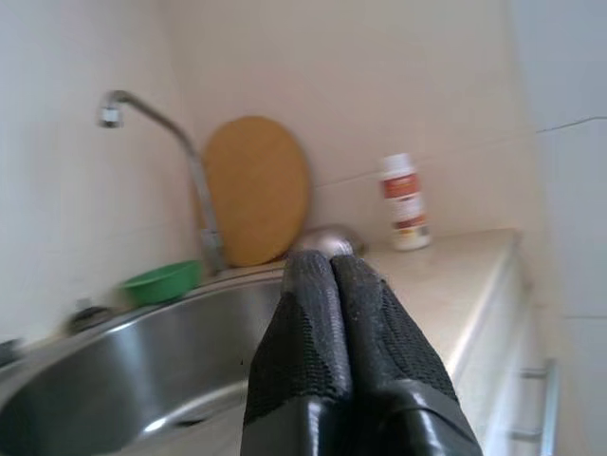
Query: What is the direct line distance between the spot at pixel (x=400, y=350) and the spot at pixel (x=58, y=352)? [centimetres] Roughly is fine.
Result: 56 centimetres
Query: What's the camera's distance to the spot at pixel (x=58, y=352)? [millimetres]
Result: 496 millimetres
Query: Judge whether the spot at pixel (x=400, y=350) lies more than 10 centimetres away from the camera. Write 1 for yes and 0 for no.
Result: 0
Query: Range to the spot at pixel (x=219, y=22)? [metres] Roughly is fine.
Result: 0.78 metres
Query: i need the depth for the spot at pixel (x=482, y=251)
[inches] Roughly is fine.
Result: 18 inches
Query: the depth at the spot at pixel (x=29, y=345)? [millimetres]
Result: 539 millimetres
